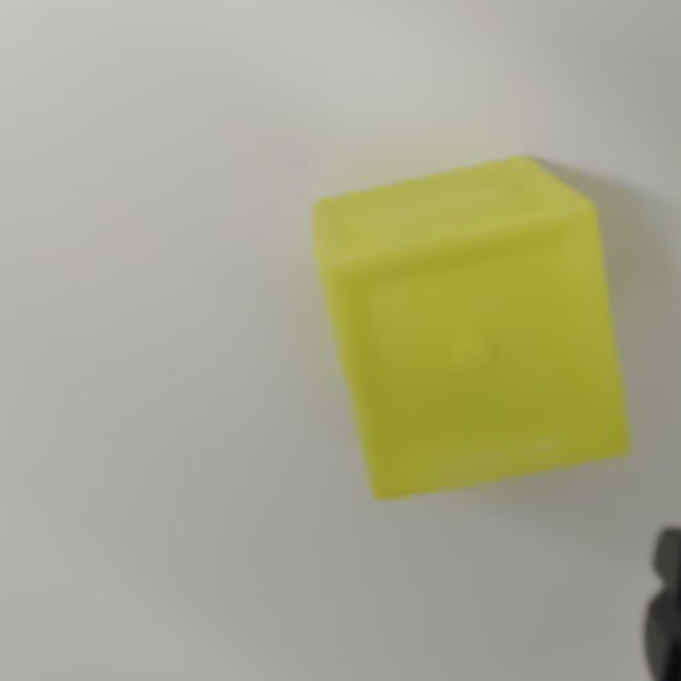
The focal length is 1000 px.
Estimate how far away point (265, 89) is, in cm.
23.7
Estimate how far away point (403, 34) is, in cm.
23.3
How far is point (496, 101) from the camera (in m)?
0.24
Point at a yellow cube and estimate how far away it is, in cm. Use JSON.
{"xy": [464, 283], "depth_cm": 20.2}
